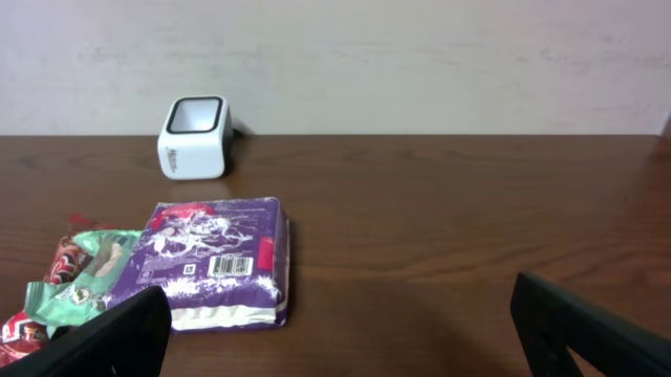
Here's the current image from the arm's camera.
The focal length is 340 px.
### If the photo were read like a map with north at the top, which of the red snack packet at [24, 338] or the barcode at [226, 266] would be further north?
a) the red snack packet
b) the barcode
b

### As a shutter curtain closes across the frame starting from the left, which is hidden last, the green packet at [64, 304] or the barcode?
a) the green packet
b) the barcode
b

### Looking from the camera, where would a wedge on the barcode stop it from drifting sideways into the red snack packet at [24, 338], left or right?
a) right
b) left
b

